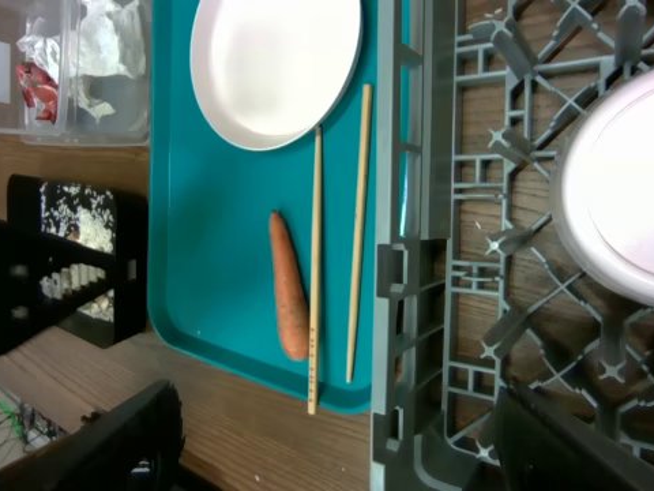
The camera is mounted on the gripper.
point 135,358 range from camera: 54.8 centimetres.
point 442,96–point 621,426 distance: 22.3 centimetres.
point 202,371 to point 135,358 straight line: 12.0 centimetres.
